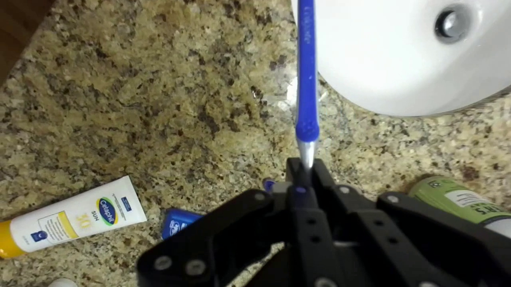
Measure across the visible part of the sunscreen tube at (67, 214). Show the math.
Physical span ≈ 4.8 cm
Edges: (63, 200), (74, 239)
Span in the image = √((74 - 63)² + (239 - 200)²) = 41 px
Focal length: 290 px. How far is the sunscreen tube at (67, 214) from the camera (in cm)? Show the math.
Depth = focal length · physical span / span in the image = 290 · 4.8 / 41 = 34.0 cm
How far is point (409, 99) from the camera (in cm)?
34.4
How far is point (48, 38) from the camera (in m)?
0.29
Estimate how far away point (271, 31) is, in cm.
30.3
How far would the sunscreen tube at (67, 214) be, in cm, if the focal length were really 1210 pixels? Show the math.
Depth = focal length · physical span / span in the image = 1210 · 4.8 / 41 = 141.7 cm
